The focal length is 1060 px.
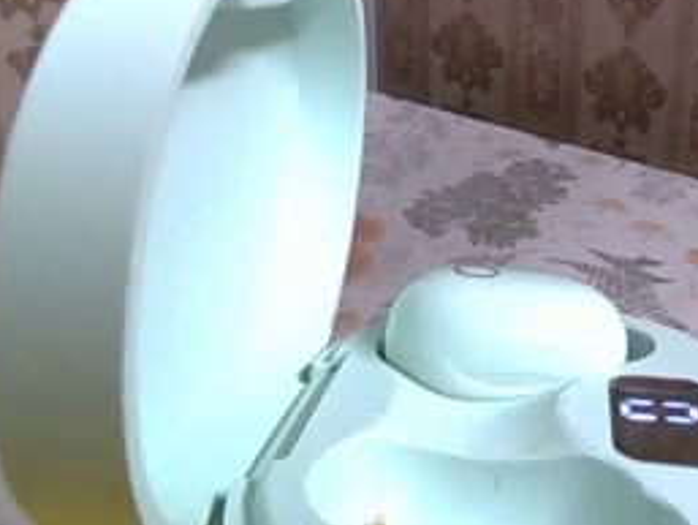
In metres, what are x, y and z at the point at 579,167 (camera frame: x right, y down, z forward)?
(0.164, -0.067, 0.738)

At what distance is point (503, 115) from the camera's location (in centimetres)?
87.3

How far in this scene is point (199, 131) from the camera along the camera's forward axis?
8.5 cm

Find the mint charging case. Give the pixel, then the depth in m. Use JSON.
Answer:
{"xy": [522, 520], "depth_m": 0.074}

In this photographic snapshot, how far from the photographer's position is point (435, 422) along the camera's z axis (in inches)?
3.22

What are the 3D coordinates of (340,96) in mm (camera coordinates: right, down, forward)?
(-1, -16, 102)

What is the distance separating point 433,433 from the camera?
8.0 cm

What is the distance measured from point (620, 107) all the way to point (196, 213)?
0.76m

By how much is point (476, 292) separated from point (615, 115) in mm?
751

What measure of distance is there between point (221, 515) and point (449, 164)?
68.2 cm

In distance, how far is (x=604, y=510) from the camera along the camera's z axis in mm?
72

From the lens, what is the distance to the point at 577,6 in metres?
0.78

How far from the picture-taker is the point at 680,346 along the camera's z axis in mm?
93

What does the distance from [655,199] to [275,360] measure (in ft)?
2.09

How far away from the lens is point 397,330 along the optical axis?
92 mm
